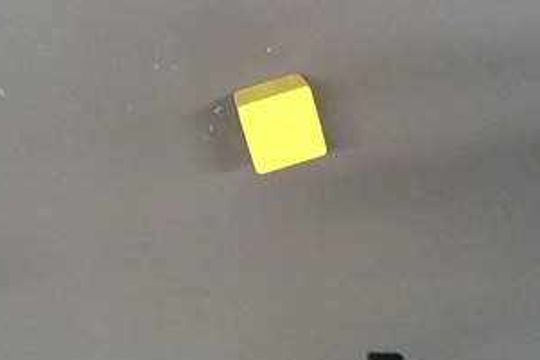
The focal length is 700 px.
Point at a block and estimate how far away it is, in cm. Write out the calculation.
Location: (280, 126)
Edge pixels: (242, 135), (318, 112)
Apparent size = √((318 − 242)² + (135 − 112)²) = 79 px
True size ≈ 5.1 cm
Distance = focal length × true size / apparent size = 700 × 5.1 / 79 = 45.2 cm
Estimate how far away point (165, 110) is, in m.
0.50
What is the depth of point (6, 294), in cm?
52.9
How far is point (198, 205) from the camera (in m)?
0.52
